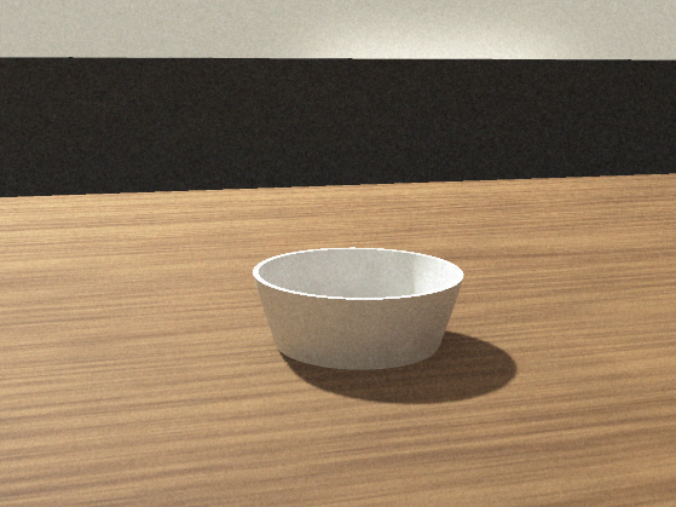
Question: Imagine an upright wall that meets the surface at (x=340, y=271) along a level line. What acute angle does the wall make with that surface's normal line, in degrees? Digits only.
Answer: 74

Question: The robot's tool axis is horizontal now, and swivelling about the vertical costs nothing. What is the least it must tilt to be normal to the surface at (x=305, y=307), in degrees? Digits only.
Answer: 14

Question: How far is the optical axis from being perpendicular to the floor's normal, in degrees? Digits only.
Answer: 13

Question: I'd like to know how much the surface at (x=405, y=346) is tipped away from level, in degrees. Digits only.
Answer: 72

